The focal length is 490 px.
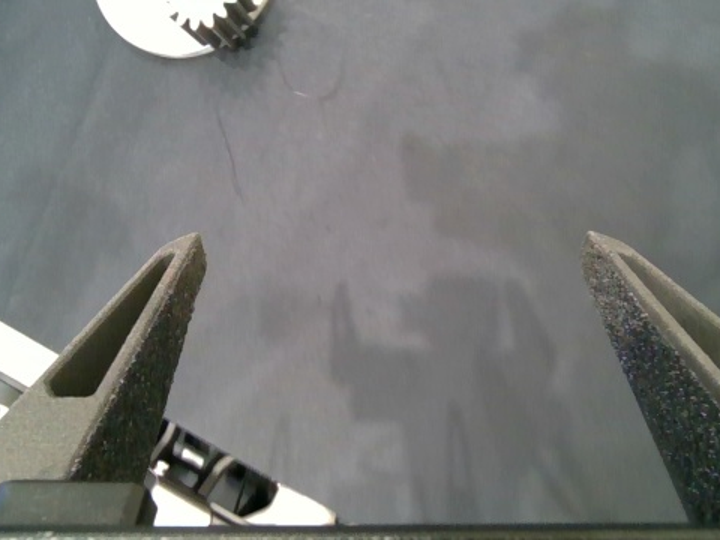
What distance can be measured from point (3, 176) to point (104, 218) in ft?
0.30

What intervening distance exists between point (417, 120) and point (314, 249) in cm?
10.1

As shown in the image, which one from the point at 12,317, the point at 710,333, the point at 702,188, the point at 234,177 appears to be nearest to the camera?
the point at 710,333

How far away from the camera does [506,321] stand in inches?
11.25

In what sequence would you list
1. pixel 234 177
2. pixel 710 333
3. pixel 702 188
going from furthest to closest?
pixel 234 177 → pixel 702 188 → pixel 710 333

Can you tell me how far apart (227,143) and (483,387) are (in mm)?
223

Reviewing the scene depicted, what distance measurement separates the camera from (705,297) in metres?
0.27

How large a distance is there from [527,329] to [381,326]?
85 millimetres

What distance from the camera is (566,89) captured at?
0.28 meters

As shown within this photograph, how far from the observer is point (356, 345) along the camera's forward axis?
30.2 centimetres

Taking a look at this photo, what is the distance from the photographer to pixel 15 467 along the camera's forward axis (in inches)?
2.52

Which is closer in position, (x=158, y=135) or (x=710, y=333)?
(x=710, y=333)

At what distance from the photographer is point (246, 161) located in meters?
0.32

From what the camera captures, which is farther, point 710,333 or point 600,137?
point 600,137

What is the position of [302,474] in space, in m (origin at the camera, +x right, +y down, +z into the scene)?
(-0.037, 0.130, 0.308)

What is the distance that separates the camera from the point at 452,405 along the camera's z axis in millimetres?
291

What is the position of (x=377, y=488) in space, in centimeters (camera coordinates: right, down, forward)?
(1.0, 13.4, 29.9)

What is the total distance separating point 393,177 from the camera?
298mm

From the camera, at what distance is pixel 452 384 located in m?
0.29

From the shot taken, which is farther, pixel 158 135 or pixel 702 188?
pixel 158 135

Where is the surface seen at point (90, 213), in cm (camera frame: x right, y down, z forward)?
(-19.0, -4.0, 33.7)

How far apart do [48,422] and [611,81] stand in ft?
1.00
